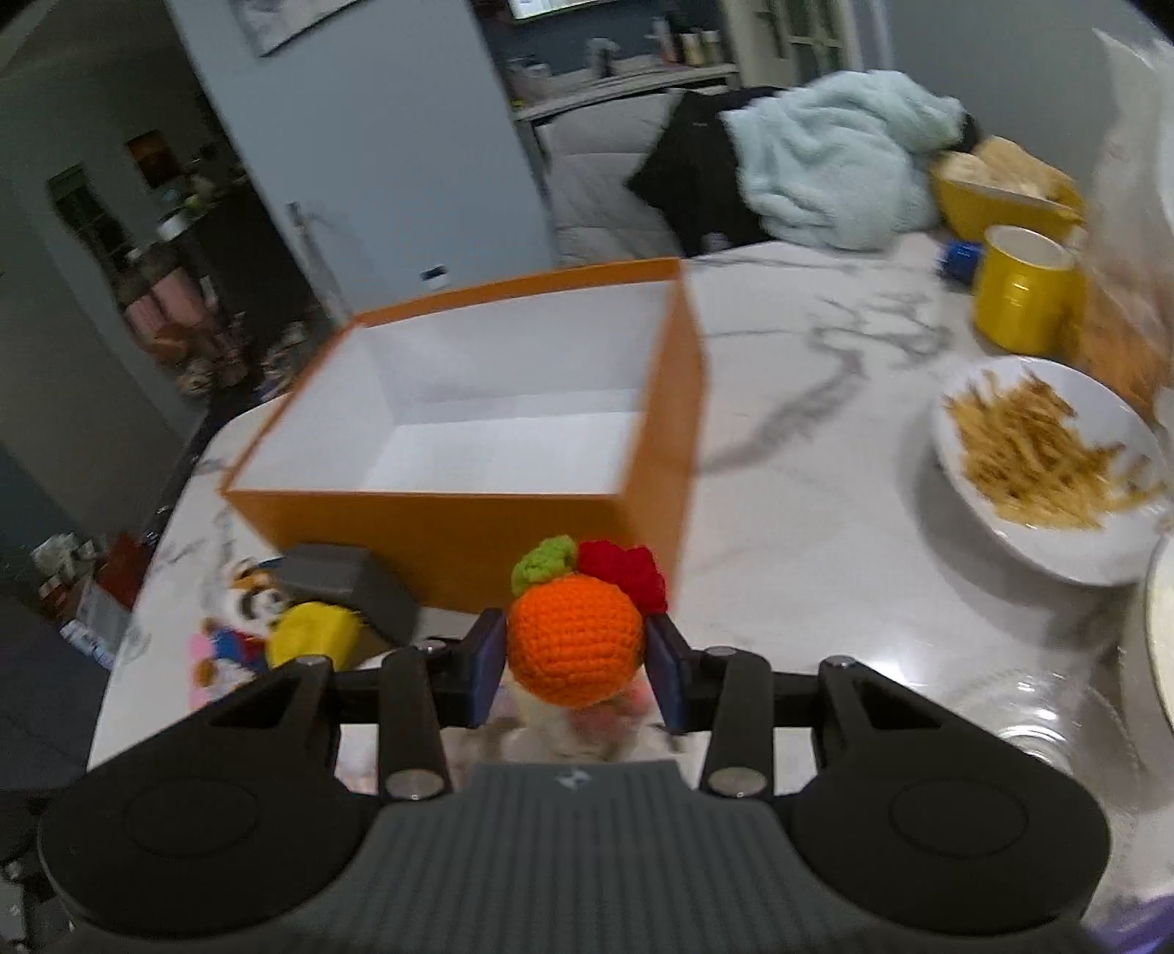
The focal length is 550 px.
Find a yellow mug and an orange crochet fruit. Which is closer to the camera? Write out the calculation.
Yellow mug: at (1025, 273), depth: about 29.2 cm
Orange crochet fruit: at (577, 634), depth: about 12.4 cm
Comparison: 12.4 < 29.2
Answer: orange crochet fruit
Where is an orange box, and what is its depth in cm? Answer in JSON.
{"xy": [470, 425], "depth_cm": 47.3}
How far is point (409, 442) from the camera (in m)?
0.487
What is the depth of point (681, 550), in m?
0.328
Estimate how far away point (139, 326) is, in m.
2.086
